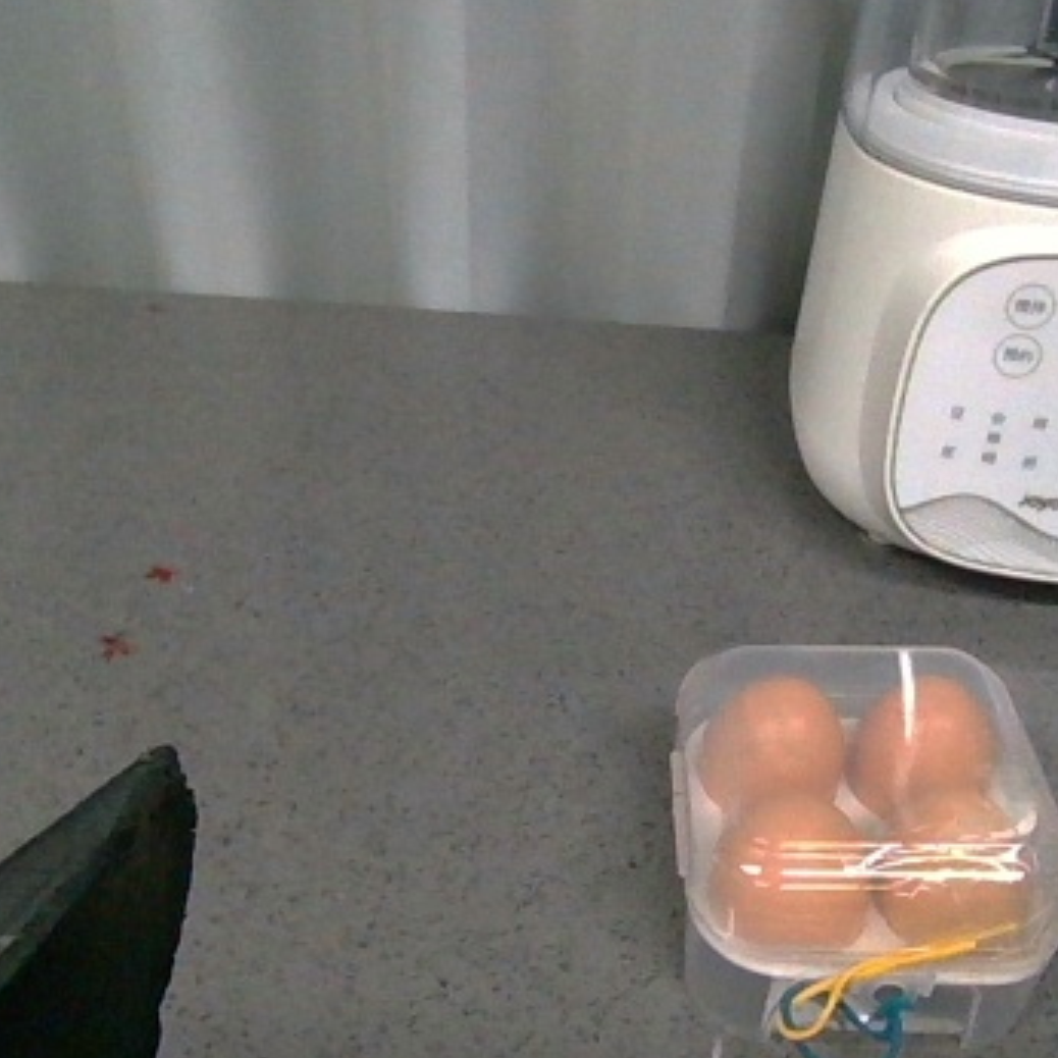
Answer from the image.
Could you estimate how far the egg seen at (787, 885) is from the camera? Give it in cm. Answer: Around 30.6 cm.
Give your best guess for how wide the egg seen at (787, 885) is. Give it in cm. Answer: Approximately 3.7 cm.
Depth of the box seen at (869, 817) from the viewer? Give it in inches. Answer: Estimated at 13.5 in.
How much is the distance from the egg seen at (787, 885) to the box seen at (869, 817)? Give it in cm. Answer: Approximately 4.7 cm.
